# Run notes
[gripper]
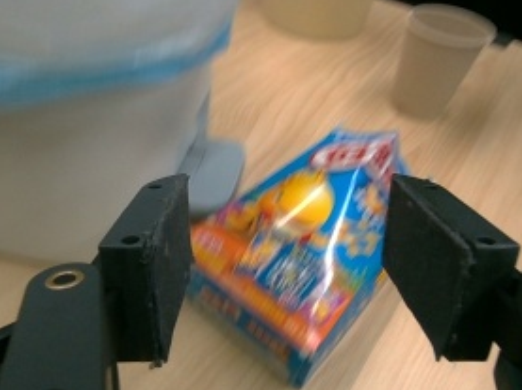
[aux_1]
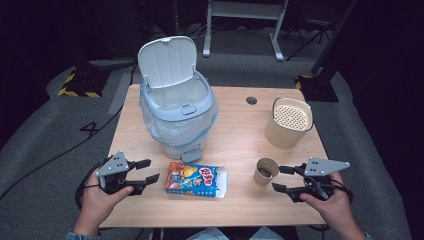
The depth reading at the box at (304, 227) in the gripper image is 21.3 centimetres.
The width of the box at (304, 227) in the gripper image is 8.7 centimetres.
